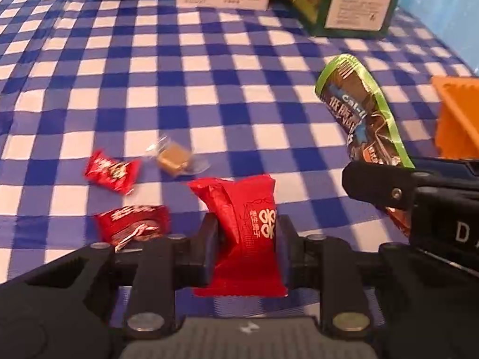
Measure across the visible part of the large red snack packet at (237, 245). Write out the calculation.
Physical size ≈ 5.2 cm
Endpoints: (234, 181), (240, 296)
Size in pixels = √((240 − 234)² + (296 − 181)²) = 115 px
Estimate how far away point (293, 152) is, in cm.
30.0
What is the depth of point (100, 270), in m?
0.078
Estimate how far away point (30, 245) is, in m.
0.200
